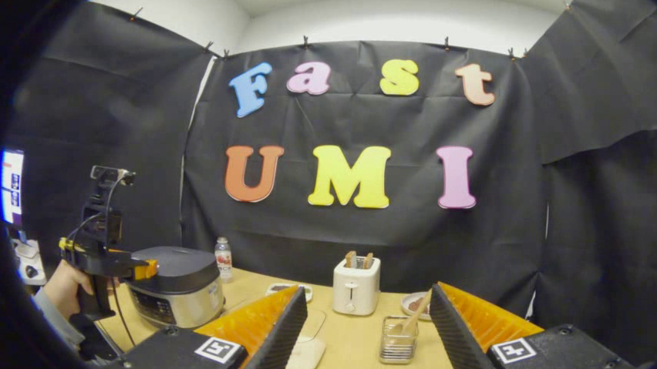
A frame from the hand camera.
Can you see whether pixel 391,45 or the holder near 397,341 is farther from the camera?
pixel 391,45
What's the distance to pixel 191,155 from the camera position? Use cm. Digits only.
127.9
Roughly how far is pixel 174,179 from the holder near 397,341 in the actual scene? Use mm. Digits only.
1459
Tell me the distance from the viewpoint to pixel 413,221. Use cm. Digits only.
98.0
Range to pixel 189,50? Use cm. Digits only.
124.5
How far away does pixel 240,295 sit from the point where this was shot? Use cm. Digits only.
75.4
